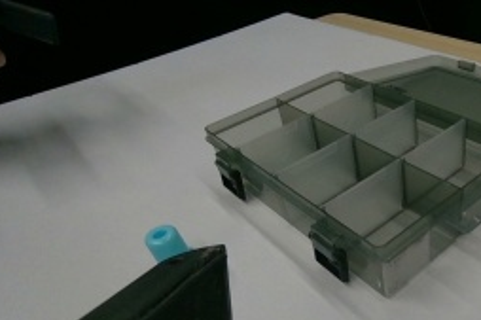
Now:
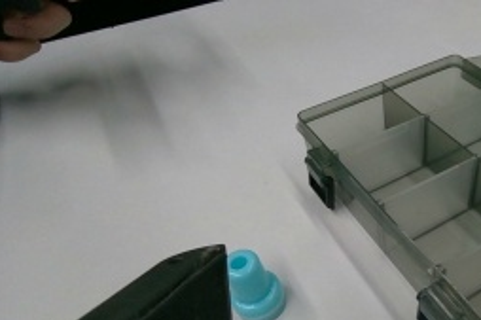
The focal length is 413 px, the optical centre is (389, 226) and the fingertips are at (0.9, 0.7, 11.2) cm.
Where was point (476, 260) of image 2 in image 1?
[355, 207]
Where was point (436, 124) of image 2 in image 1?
[320, 119]
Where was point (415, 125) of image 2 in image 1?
[304, 123]
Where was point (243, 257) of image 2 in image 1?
[163, 230]
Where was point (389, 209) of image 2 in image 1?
[282, 178]
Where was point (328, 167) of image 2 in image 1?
[234, 163]
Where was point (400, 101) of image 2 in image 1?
[292, 109]
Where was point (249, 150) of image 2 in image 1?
[169, 170]
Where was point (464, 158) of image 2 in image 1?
[344, 139]
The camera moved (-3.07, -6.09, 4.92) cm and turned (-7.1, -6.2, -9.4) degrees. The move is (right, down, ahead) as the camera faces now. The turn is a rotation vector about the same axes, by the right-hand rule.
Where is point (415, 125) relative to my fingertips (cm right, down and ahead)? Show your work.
Same point in image 1: (304, 123)
Lens distortion: small
Without the rotation = (304, 123) rotated by (7.1, 6.2, 9.4) degrees = (370, 59)
Parallax in y = 59 - 125 = -66 px
Pixels from centre = 59 - 226 = -167 px
Depth = (focal length * move down - pixels from centre * move ahead) / parallax = (413 * (-6.09) - (-167) * 4.92) / (-66) = (-2515.17 - (-821.64)) / (-66) = -1693.53 / (-66) = 25.7 cm
Right of the camera = (x - centre x) * depth / focal length = (415 - 389) * 25.7 / 413 = 1.6 cm
Down from the camera = (y - centre y) * depth / focal length = (125 - 226) * 25.7 / 413 = -6.3 cm
Offset = (right, down, depth) - fingertips = (1.6, -6.3, 25.7) - (0.9, 0.7, 11.2) = (0.7, -7.0, 14.5) cm
Would the fingertips close on that exact spot? no
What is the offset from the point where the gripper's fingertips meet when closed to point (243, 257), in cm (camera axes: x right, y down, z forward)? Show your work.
Same point in image 1: (163, 230)
Lens distortion: small
Without the rotation = (163, 230) rotated by (7.1, 6.2, 9.4) degrees = (222, 148)
Parallax in y = 148 - 257 = -109 px
Pixels from centre = 148 - 226 = -78 px
Depth = (focal length * move down - pixels from centre * move ahead) / parallax = (413 * (-6.09) - (-78) * 4.92) / (-109) = (-2515.17 - (-383.76)) / (-109) = -2131.41 / (-109) = 19.6 cm
Right of the camera = (x - centre x) * depth / focal length = (243 - 389) * 19.6 / 413 = -6.9 cm
Down from the camera = (y - centre y) * depth / focal length = (257 - 226) * 19.6 / 413 = 1.5 cm
Offset = (right, down, depth) - fingertips = (-6.9, 1.5, 19.6) - (0.9, 0.7, 11.2) = (-7.8, 0.8, 8.4) cm
Would the fingertips close on that exact spot? no
